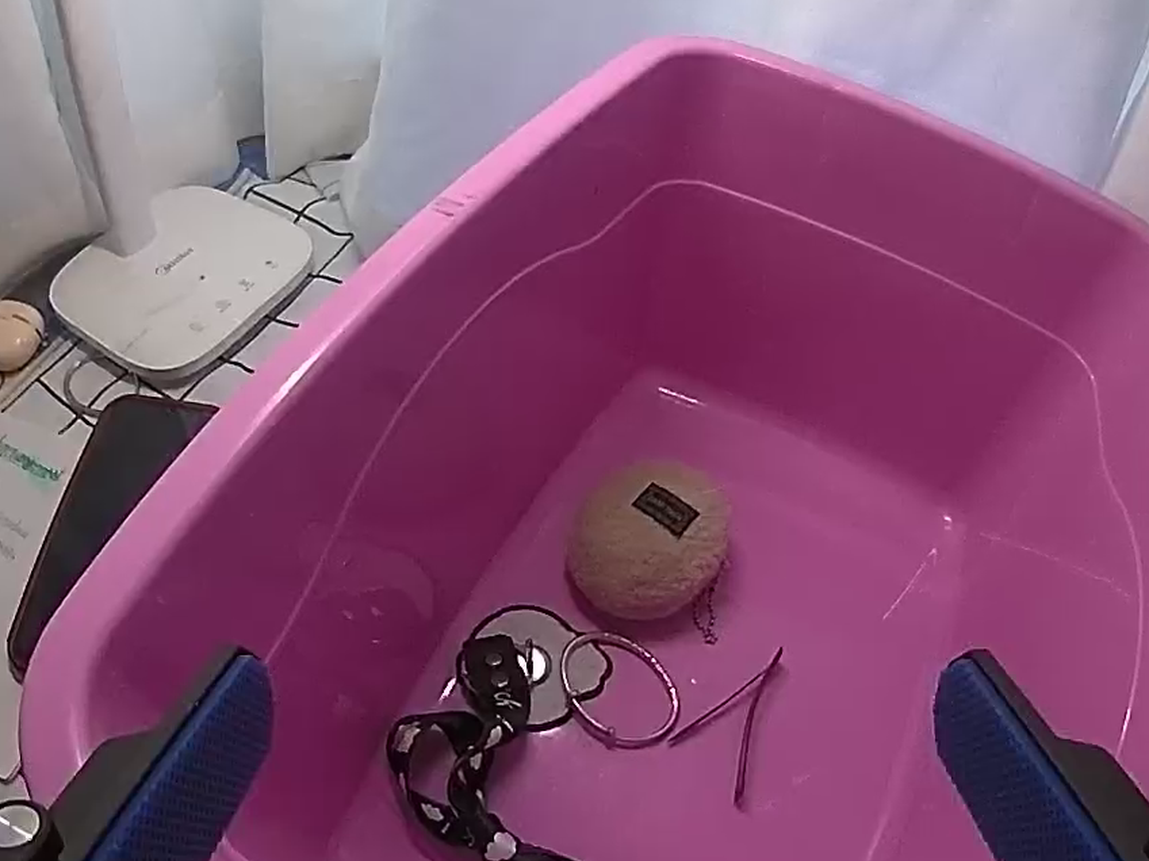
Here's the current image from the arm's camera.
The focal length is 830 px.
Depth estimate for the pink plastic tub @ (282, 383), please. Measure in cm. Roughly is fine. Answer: 18 cm.
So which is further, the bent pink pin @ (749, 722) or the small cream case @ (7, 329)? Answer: The more distant is the small cream case.
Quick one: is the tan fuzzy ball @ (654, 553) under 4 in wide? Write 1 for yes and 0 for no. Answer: 1
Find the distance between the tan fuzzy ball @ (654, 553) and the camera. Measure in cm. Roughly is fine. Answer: I'd say 33 cm.
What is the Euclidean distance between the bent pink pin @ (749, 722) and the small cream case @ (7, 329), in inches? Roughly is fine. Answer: Close to 18 in.
